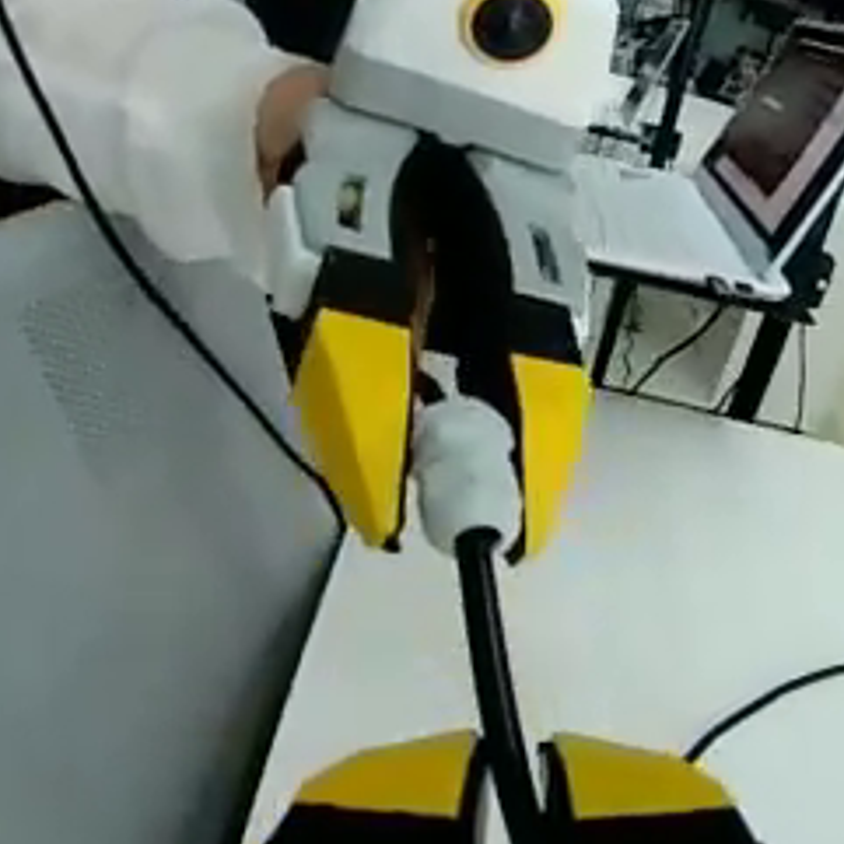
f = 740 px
What's the distance from my viewpoint to the gland?
A: 7.3 cm
B: 13.3 cm
C: 24.1 cm
D: 43.6 cm
B

Estimate the gland's real width, not how big it looks in the image.
1.9 cm

